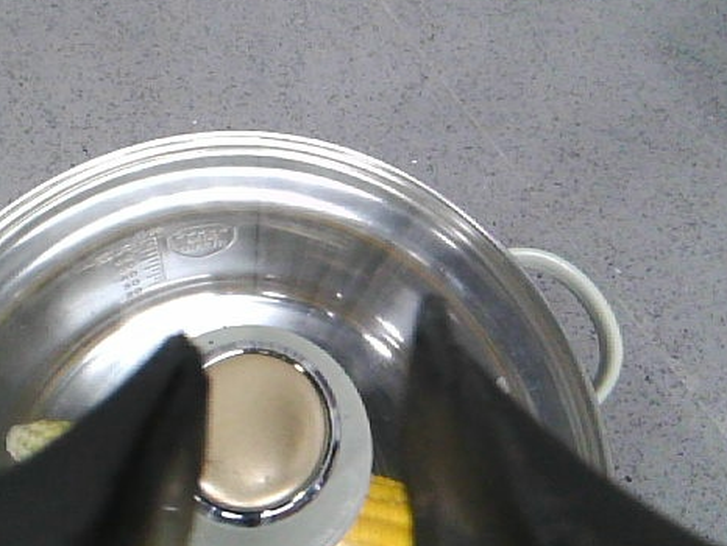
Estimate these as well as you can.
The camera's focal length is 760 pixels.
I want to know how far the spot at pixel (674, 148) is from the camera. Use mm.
roughly 502 millimeters

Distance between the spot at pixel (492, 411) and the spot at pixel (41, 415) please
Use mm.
roughly 260 millimeters

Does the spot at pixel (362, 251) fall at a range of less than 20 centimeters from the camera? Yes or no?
no

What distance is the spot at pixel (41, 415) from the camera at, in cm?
roughly 30.9 centimeters

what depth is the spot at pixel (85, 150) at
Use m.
roughly 0.436 meters

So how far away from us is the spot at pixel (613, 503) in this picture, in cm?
roughly 8.0 centimeters

